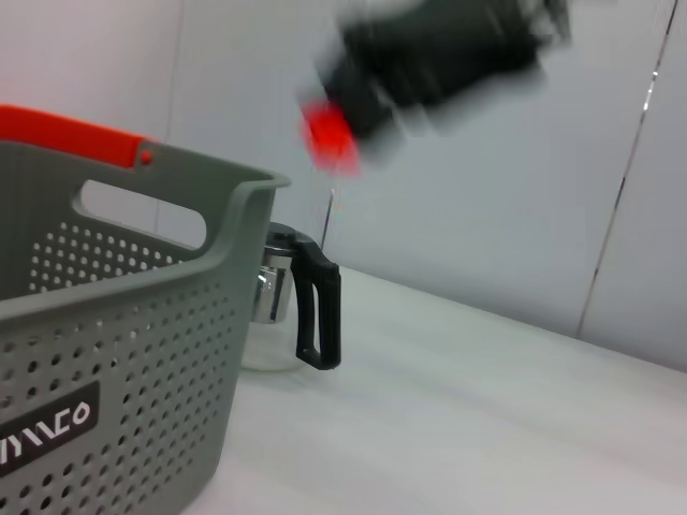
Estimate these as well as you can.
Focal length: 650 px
From the viewpoint of this photo, the spot at pixel (520,393) is 64.9 centimetres away.
Seen from the camera, the spot at pixel (655,312) lies at a depth of 84.5 centimetres.
From the camera's viewpoint, the farther of the spot at pixel (76,344) and the spot at pixel (643,75) is the spot at pixel (643,75).
The distance between the lens and the spot at pixel (19,369) is 23.2 centimetres.
In camera coordinates, the spot at pixel (170,34) has a depth of 60.7 centimetres.
Looking through the camera, the spot at pixel (38,219) is about 47.0 centimetres away.
